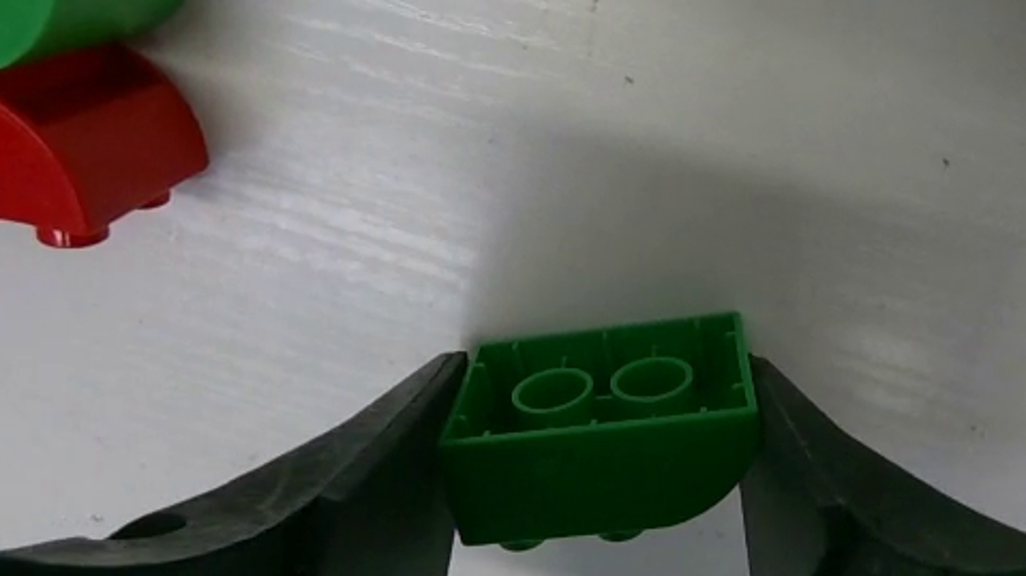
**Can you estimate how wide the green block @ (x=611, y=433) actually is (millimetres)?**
It's about 45mm across.

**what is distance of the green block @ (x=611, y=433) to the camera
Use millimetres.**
Approximately 119mm.

